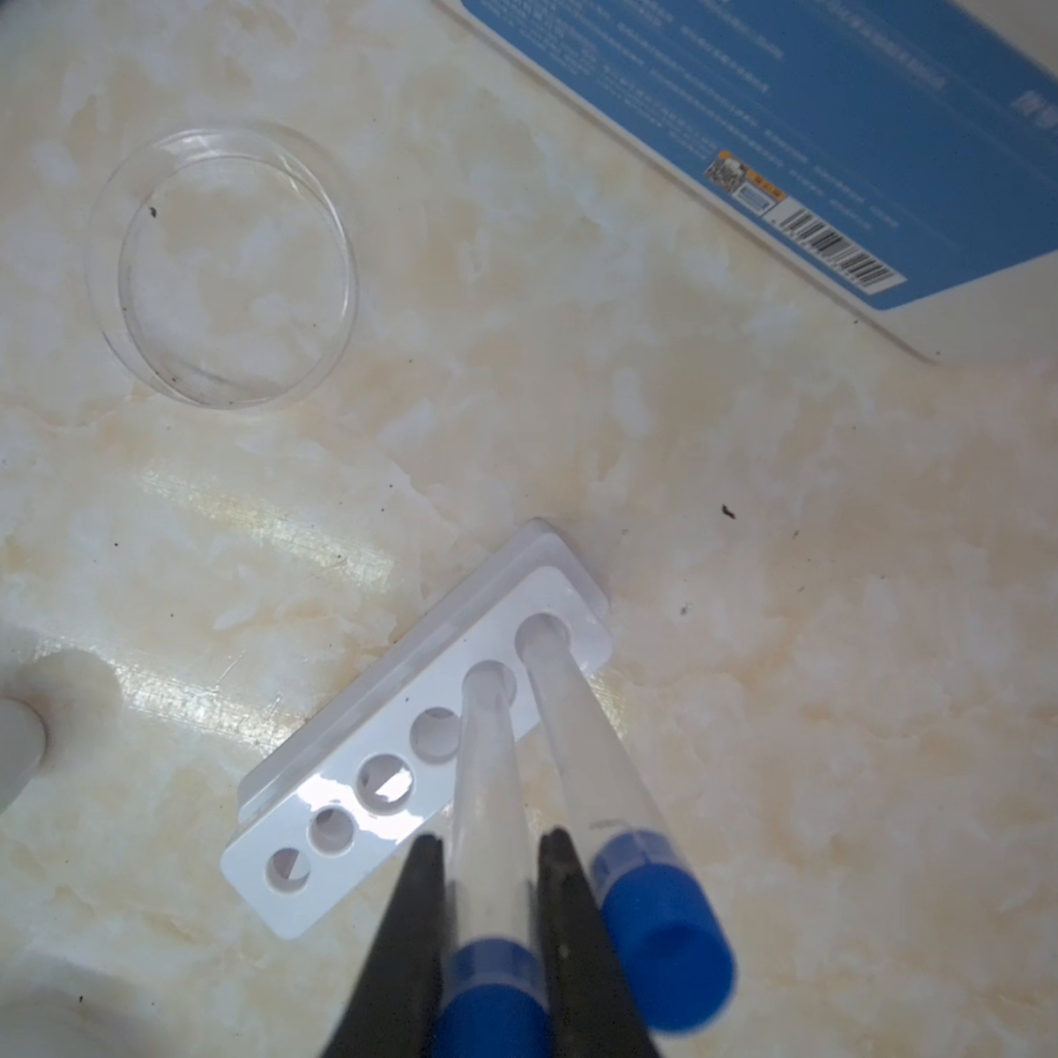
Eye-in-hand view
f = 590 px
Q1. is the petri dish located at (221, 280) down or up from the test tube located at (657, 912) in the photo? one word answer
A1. up

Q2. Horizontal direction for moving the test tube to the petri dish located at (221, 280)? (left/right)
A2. left

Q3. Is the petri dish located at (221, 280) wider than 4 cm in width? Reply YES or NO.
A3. YES

